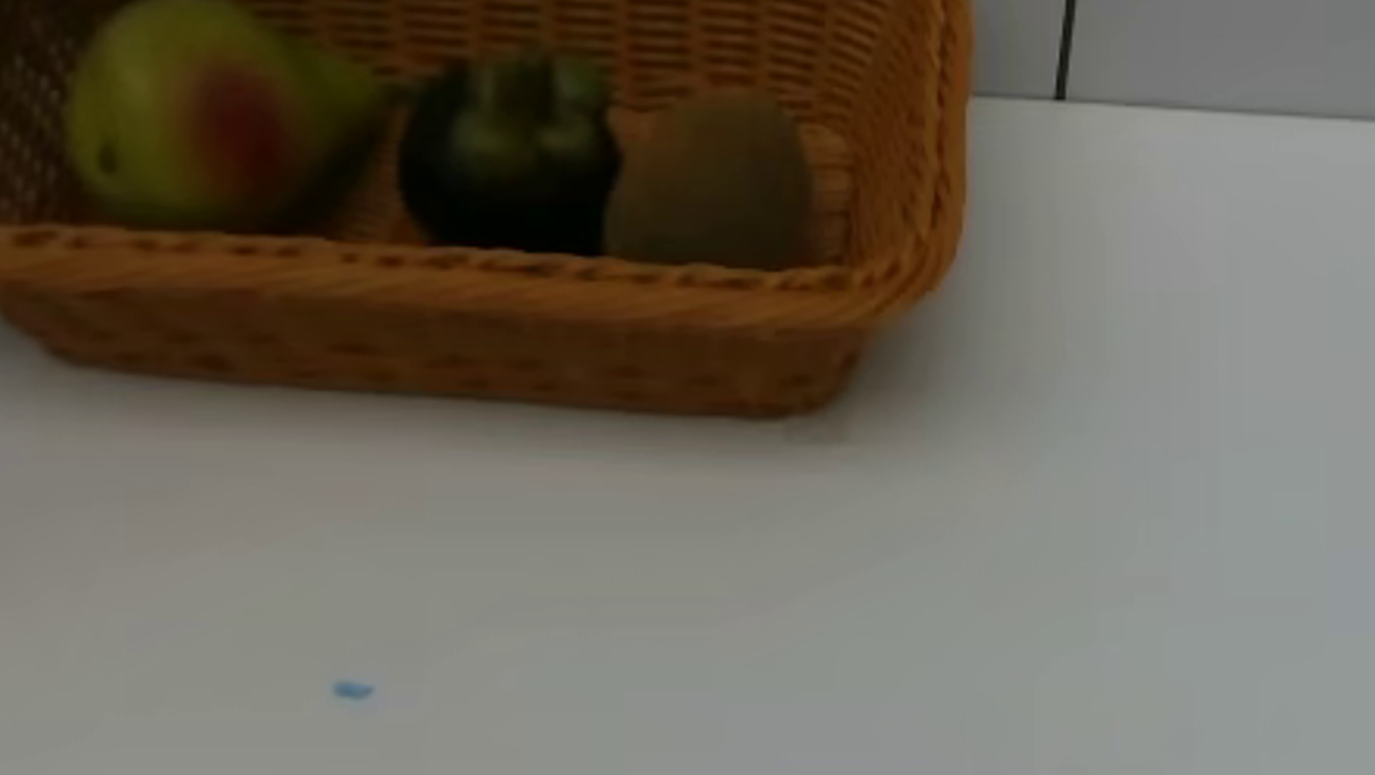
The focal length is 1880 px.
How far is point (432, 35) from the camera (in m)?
0.659
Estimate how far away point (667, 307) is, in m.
0.508
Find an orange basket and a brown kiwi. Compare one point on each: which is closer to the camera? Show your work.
Orange basket: pixel (845, 17), depth ≈ 65.2 cm
Brown kiwi: pixel (714, 189), depth ≈ 55.4 cm
Depths: 55.4 < 65.2
Closer to the camera: brown kiwi
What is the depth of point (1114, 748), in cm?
50.7
